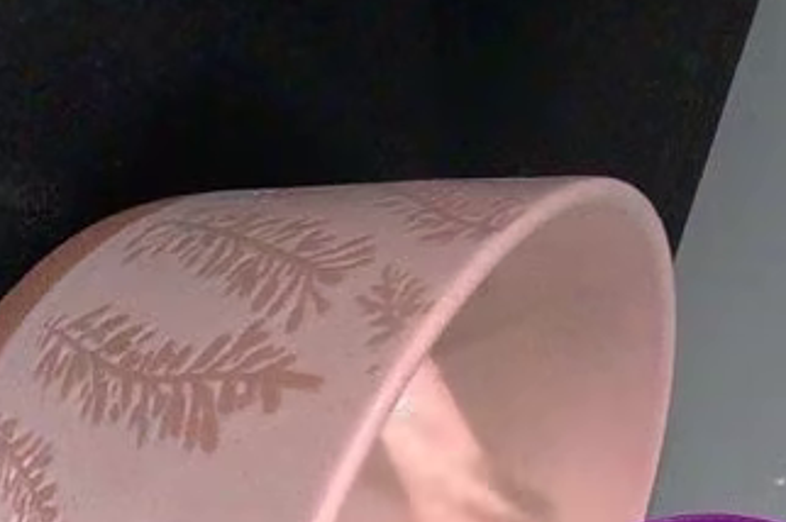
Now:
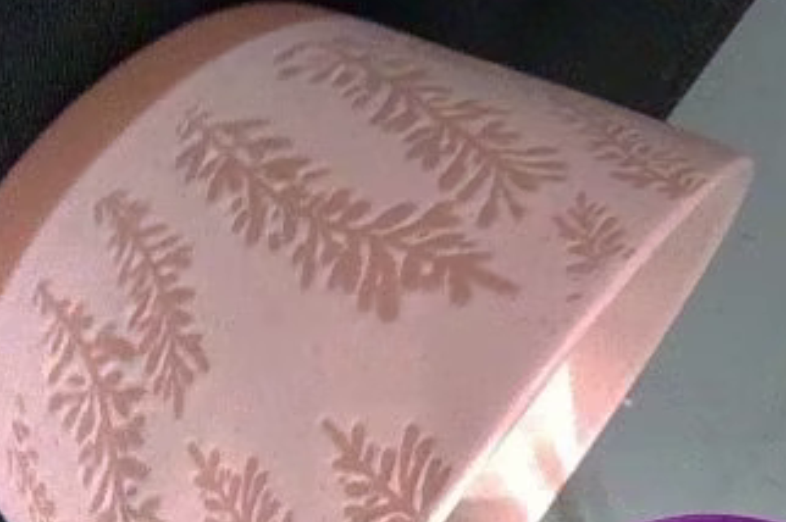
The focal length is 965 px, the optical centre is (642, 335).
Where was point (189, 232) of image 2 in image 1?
[48, 431]
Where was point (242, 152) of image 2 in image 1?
[88, 341]
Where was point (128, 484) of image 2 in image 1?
out of view
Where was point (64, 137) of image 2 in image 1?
out of view
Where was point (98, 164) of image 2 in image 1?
out of view
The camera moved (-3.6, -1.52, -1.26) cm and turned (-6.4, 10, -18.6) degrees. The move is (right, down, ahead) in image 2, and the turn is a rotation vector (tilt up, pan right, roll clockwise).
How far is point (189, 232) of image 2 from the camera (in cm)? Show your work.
Match in image 1: (48, 431)
Lens distortion: small
Corrected for the turn = (48, 431) rotated by (6.4, -10, 18.6) degrees = (-199, 78)
Parallax in x = -199 - 189 = -388 px
Pixels from centre = -199 - 642 = -841 px
Depth = (focal length · move right - pixels from centre · move ahead) / parallax = (965 · (-3.6) - (-841) · (-1.26)) / (-388) = (-3474 - 1059.66) / (-388) = -4533.66 / (-388) = 11.7 cm
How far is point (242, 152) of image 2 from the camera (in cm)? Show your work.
Match in image 1: (88, 341)
Lens distortion: small
Corrected for the turn = (88, 341) rotated by (6.4, -10, 18.6) degrees = (-122, -5)
Parallax in x = -122 - 242 = -364 px
Pixels from centre = -122 - 642 = -764 px
Depth = (focal length · move right - pixels from centre · move ahead) / parallax = (965 · (-3.6) - (-764) · (-1.26)) / (-364) = (-3474 - 962.64) / (-364) = -4436.64 / (-364) = 12.2 cm
